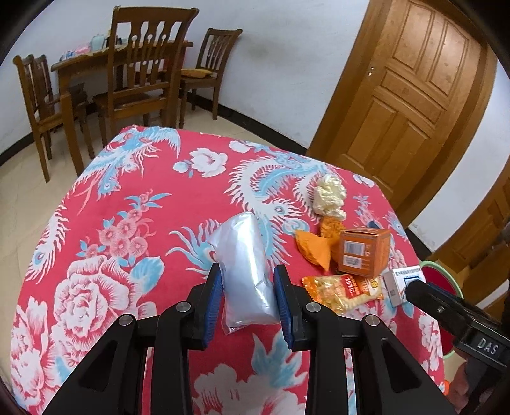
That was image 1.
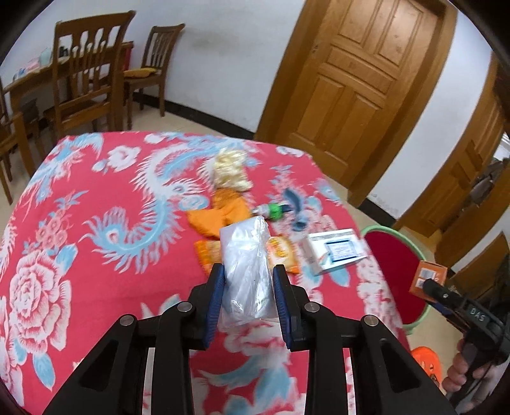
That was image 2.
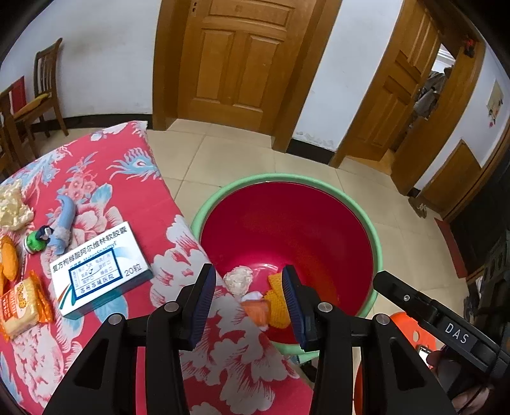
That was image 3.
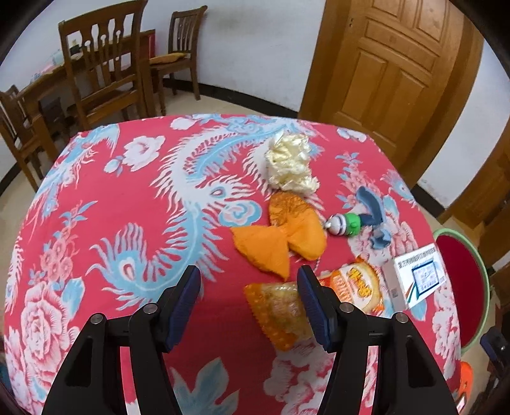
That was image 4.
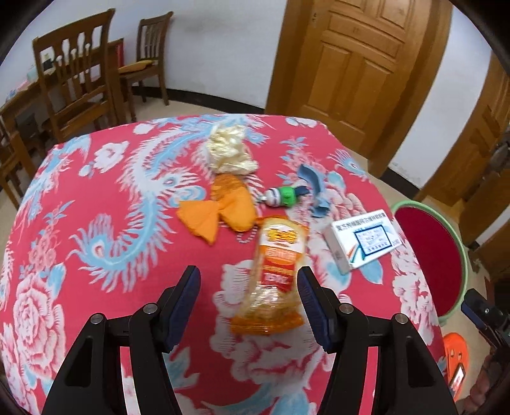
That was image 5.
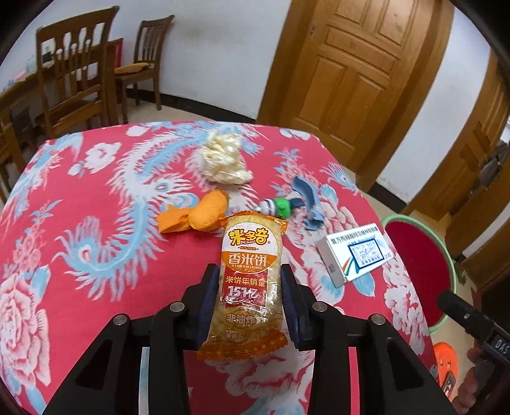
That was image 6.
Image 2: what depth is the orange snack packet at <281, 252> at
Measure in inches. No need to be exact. around 8 inches
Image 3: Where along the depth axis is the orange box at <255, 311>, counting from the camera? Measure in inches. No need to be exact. around 13 inches
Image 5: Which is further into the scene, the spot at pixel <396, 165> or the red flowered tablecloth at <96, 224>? the spot at pixel <396, 165>
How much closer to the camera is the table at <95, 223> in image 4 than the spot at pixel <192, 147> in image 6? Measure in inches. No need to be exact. 4 inches
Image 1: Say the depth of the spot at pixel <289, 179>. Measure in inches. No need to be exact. around 12 inches
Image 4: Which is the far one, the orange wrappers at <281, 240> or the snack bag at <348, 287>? the orange wrappers
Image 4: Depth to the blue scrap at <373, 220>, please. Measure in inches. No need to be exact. around 6 inches
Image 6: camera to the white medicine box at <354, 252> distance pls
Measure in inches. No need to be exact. around 7 inches
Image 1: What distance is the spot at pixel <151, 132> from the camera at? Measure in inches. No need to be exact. around 12 inches
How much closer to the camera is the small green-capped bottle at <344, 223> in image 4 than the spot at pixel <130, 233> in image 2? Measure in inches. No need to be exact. 1 inch
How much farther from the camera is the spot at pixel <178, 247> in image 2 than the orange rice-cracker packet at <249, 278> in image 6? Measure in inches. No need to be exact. 3 inches
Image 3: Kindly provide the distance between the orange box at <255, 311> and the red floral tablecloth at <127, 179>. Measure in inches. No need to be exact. around 12 inches
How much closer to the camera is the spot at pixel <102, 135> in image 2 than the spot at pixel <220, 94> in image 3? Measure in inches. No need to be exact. 36 inches
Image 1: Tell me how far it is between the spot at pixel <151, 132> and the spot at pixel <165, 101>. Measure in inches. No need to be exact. around 31 inches
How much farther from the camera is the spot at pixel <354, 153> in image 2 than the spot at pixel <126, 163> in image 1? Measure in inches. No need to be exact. 44 inches
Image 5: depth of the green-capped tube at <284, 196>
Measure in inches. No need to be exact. around 7 inches
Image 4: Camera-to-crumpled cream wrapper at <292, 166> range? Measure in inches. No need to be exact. around 6 inches
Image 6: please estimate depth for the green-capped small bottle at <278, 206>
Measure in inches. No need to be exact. around 7 inches
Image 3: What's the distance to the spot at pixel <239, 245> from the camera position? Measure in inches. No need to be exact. around 15 inches
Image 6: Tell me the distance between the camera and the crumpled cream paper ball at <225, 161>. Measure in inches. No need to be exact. around 7 inches
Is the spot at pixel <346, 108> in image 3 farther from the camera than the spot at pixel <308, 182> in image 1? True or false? true
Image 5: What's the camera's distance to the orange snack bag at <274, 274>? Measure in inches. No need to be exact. around 5 inches
